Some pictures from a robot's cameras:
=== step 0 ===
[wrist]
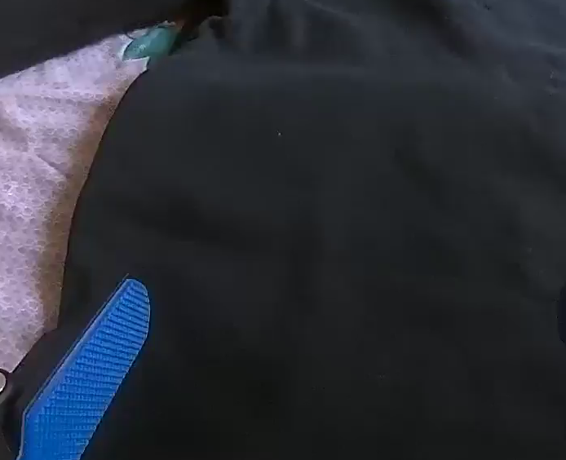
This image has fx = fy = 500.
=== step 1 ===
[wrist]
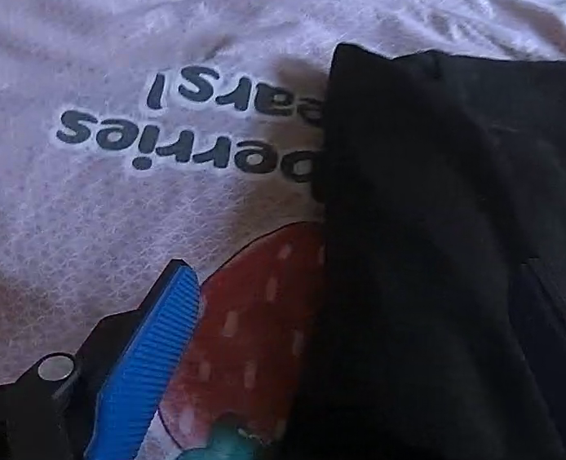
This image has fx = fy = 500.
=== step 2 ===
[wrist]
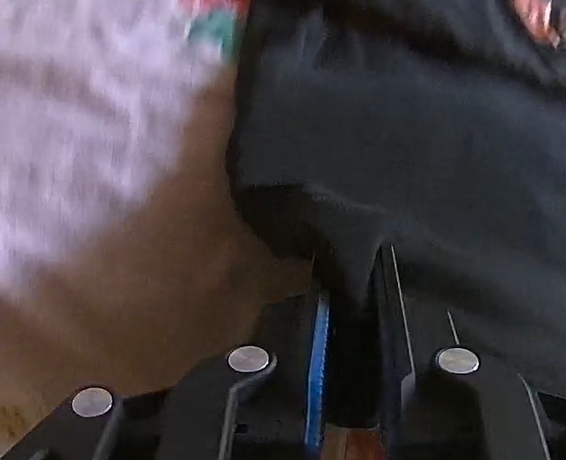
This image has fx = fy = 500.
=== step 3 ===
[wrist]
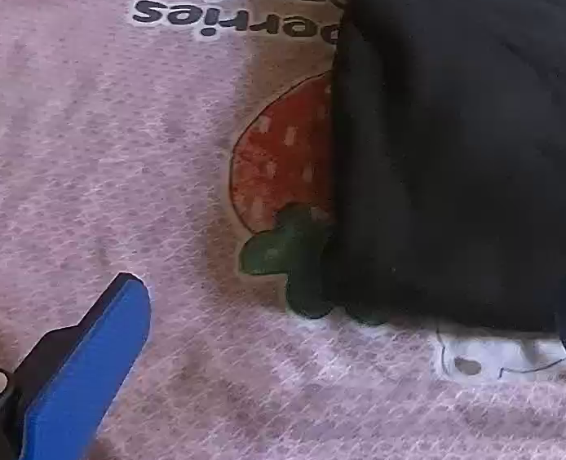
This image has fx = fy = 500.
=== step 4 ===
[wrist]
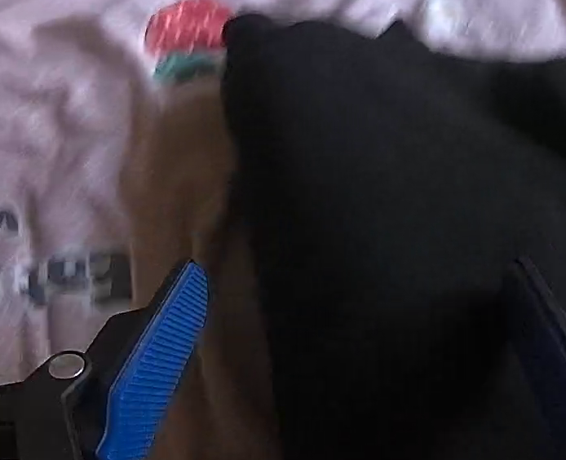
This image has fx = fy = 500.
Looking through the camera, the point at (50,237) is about 7.5 inches away.
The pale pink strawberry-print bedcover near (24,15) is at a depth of 10.3 inches.
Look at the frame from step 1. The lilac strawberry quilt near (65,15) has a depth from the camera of 8.5 inches.
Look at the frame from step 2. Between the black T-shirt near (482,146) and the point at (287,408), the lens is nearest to the point at (287,408).
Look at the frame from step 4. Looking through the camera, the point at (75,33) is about 9.8 inches away.
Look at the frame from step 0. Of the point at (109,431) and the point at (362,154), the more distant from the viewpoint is the point at (362,154).
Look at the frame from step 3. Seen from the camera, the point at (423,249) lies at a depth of 6.2 inches.
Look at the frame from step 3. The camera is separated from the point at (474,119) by 6.9 inches.
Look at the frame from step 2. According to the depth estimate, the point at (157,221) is 7.3 inches from the camera.
